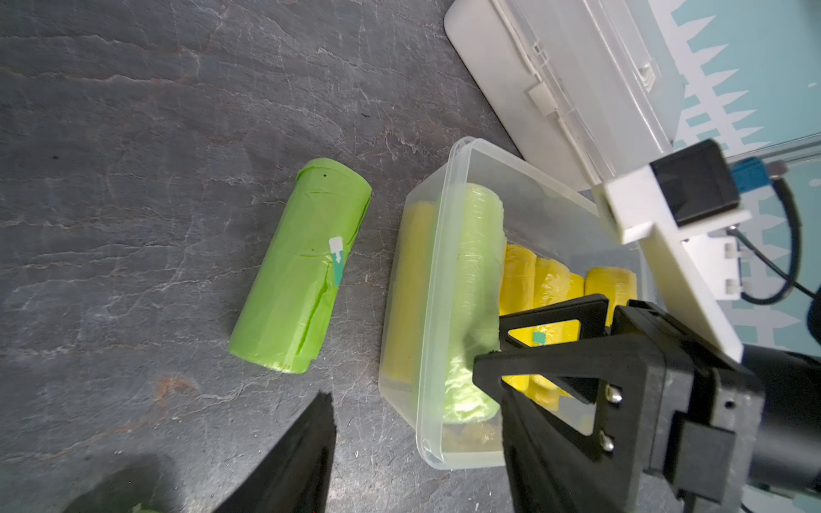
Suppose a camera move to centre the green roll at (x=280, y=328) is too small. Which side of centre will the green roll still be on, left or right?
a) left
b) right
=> a) left
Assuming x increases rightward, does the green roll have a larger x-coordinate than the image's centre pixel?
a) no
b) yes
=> a) no
